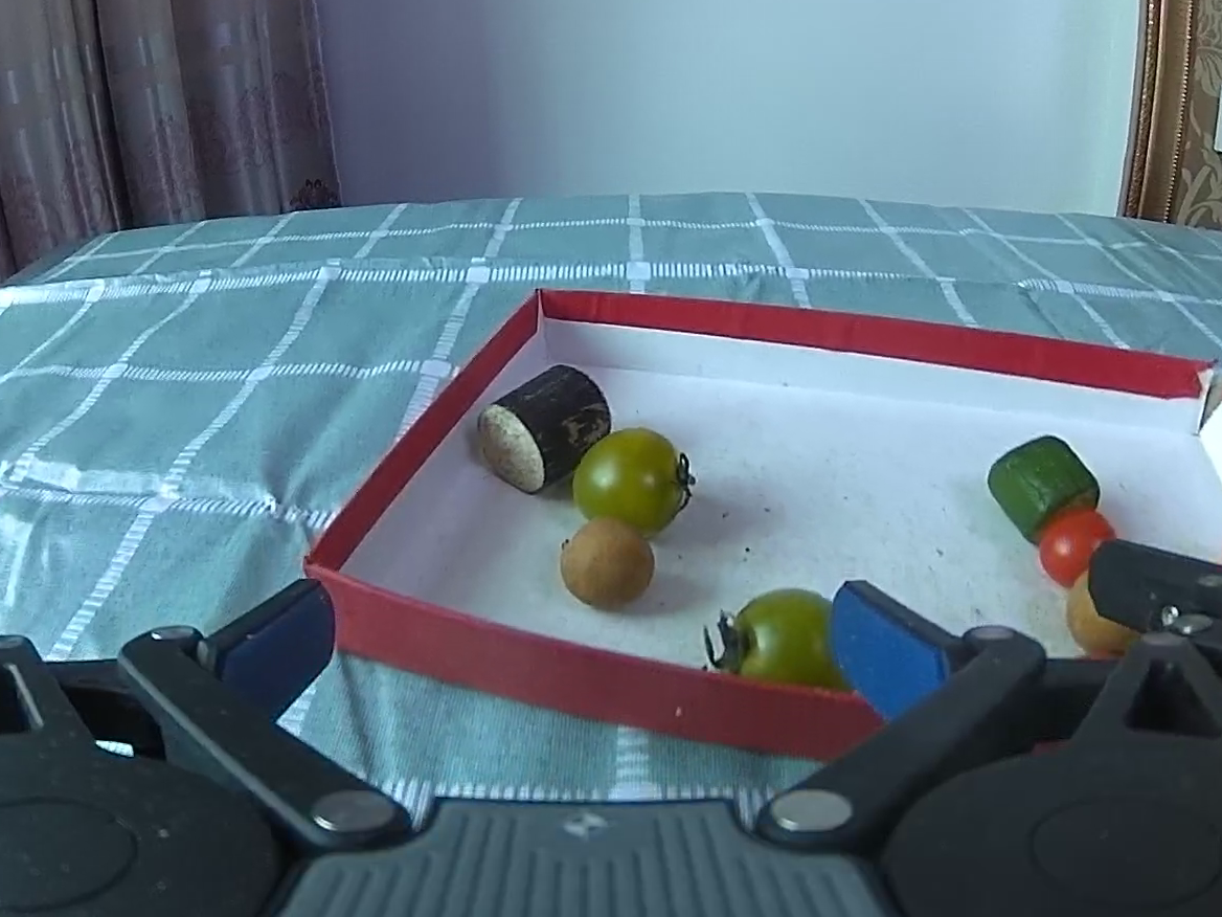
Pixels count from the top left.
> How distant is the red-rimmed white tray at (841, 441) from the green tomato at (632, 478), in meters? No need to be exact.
Looks like 0.10 m.
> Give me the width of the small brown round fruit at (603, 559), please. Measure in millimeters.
About 25 mm.
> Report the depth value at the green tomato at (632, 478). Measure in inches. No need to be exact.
The green tomato at (632, 478) sits about 9 in away.
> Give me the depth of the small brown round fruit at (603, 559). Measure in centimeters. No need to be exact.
Maybe 21 cm.
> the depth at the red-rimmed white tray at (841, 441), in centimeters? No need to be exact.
Around 29 cm.
